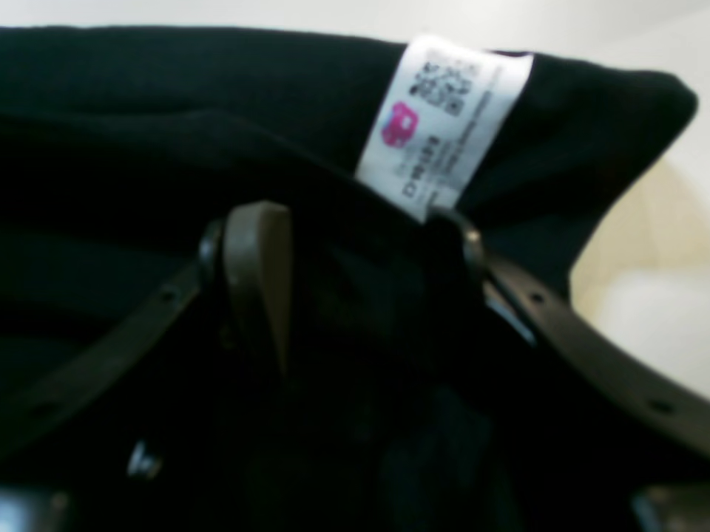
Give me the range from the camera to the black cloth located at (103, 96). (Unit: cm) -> 11.0 centimeters
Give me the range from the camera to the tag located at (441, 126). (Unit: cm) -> 10.1 centimeters
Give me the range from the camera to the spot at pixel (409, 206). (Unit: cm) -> 10.9 centimeters
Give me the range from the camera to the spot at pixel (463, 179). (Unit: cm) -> 10.6 centimeters
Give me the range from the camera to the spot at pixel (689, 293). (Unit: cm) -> 12.4 centimeters
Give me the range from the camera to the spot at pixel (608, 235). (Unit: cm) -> 13.0 centimeters
